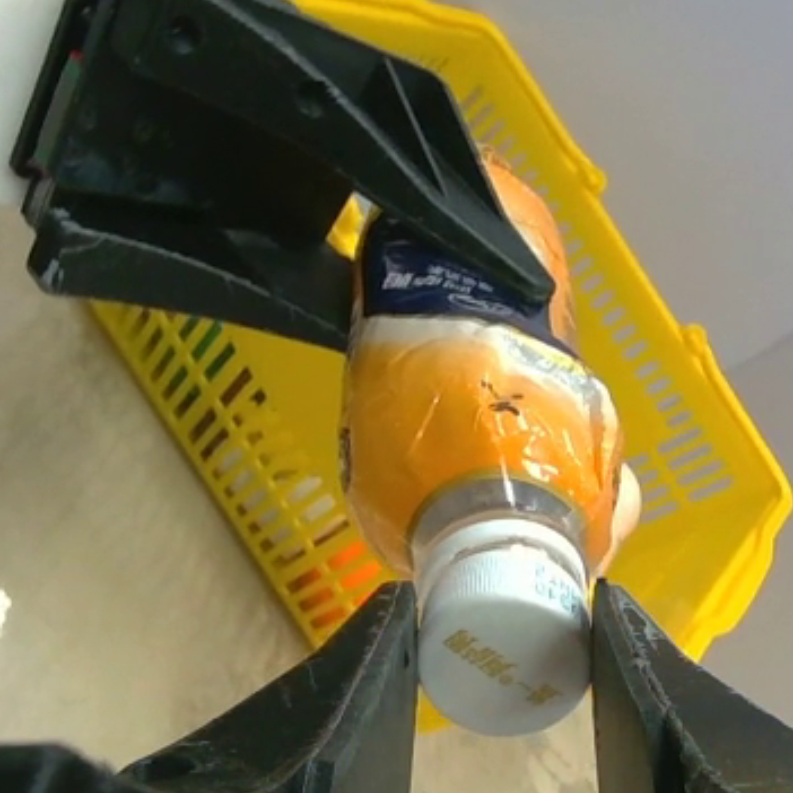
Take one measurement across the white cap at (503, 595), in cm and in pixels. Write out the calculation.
Actual span ≈ 3.6 cm
Edges: (503, 520), (503, 735)
Apparent span = 735 − 520 = 215 px
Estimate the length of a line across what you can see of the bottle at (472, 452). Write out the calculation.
Actual span ≈ 6.0 cm
Edges: (345, 493), (612, 408)
Apparent span = √((612 − 345)² + (493 − 408)²) = 280 px
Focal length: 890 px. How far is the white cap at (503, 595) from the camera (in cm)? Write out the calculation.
Depth = focal length × actual span ÷ apparent span = 890 × 3.6 ÷ 215 = 14.9 cm
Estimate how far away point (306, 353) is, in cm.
48.8
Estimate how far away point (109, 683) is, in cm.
49.4
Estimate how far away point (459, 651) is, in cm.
14.1
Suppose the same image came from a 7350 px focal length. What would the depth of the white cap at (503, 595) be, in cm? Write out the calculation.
Depth = focal length × actual span ÷ apparent span = 7350 × 3.6 ÷ 215 = 123.1 cm
